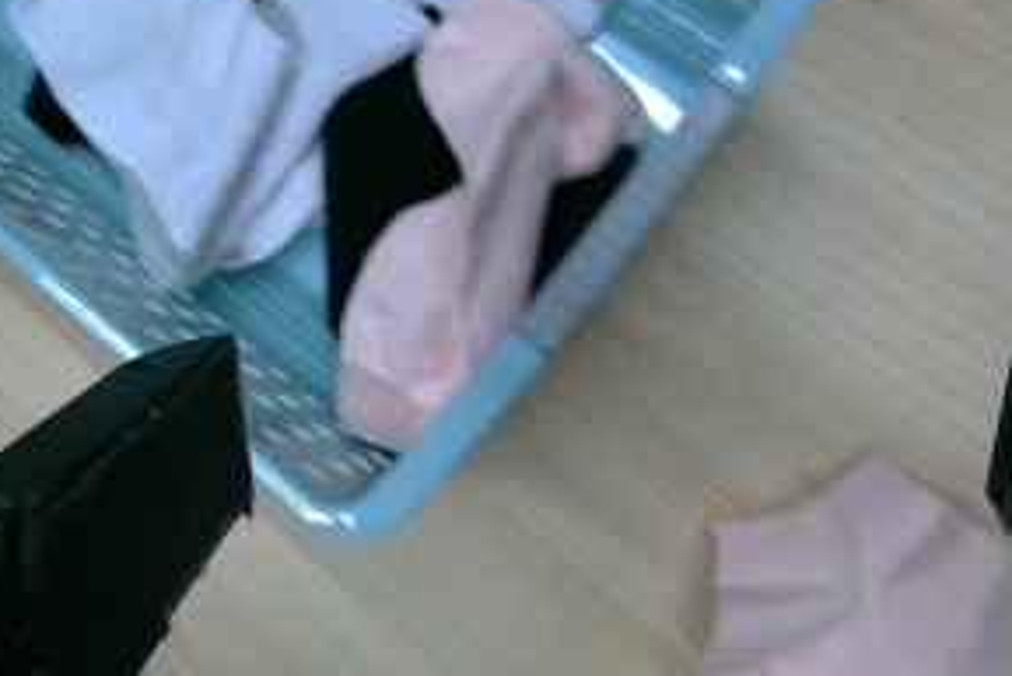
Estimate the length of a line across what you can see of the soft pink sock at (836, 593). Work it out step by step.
Real span: about 9.1 cm
Edge pixels: (719, 593), (1010, 593)
Span in pixels = 1010 - 719 = 291 px
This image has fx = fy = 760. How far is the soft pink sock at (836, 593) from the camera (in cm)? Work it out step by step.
Depth = focal length * real span / span in pixels = 760 * 9.1 / 291 = 23.8 cm
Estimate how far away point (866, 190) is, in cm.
26.2
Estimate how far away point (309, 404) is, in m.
0.244
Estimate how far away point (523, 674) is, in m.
0.248
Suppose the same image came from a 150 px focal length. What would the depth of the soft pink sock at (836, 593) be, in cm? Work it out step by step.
Depth = focal length * real span / span in pixels = 150 * 9.1 / 291 = 4.7 cm
